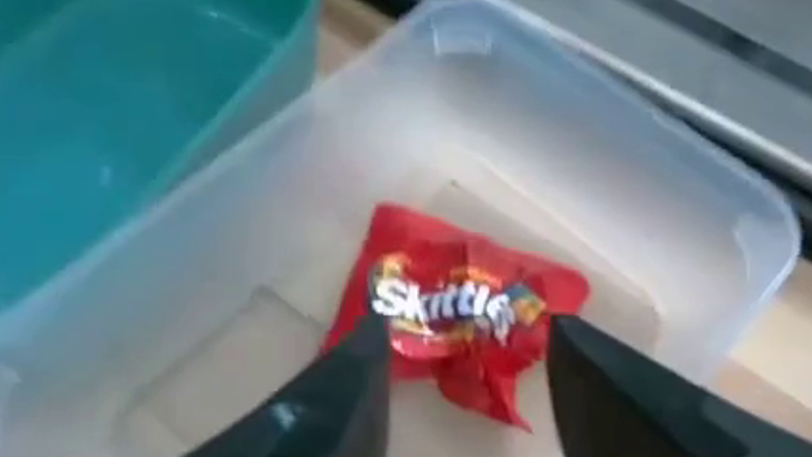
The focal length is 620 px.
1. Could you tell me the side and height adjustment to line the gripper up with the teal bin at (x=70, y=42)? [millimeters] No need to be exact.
left by 160 mm; up by 45 mm
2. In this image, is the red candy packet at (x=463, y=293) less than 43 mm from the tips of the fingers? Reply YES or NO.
NO
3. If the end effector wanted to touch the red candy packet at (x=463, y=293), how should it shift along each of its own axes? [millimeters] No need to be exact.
right by 2 mm; down by 29 mm; forward by 84 mm
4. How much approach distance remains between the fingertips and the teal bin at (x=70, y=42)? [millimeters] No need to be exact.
around 174 mm
